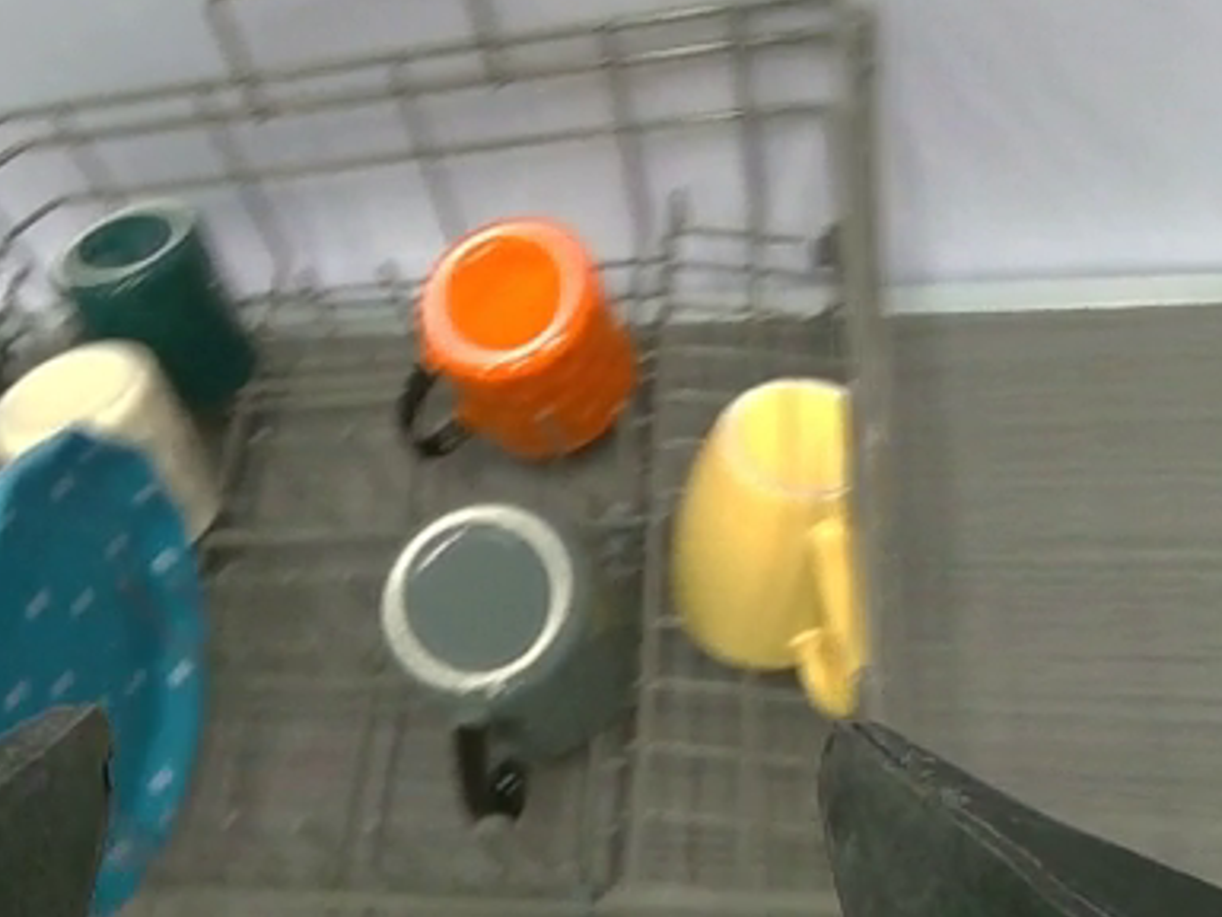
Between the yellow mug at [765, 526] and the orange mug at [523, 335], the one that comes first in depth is the yellow mug.
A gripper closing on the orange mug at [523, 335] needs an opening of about 0.10 m.
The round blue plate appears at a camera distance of 0.48 m.
